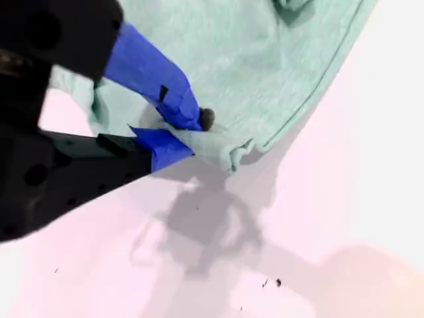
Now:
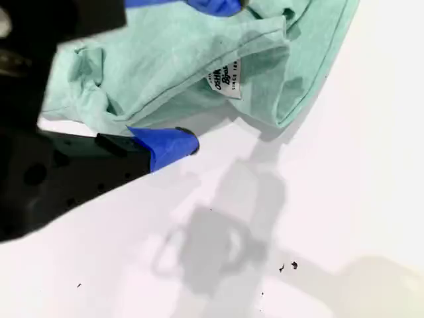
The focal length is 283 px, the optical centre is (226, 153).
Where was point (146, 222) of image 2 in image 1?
[132, 211]
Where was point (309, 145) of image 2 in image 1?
[306, 151]
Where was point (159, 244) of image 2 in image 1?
[143, 233]
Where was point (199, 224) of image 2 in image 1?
[185, 218]
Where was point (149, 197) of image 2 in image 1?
[137, 185]
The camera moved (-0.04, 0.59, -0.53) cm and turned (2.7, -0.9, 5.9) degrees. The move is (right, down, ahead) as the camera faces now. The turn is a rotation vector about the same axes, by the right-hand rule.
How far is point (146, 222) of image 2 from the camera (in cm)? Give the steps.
Same point in image 1: (132, 211)
Lens distortion: too large to triangulate
Estimated depth ≈ 21.1 cm
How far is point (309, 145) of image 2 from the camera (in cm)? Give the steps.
Same point in image 1: (306, 151)
Lens distortion: small
Corrected for the turn = (306, 151) rotated by (-2.7, 0.9, -5.9) degrees = (311, 156)
Disparity in y = 156 − 145 = 11 px
Pixels from centre = 156 − 153 = 3 px
Depth = (focal length × move down − pixels from centre × move ahead) / disparity = (283 × 0.59 − 3 × (-0.53)) / 11 = (166.97 − (-1.59)) / 11 = 168.56 / 11 = 15.3 cm
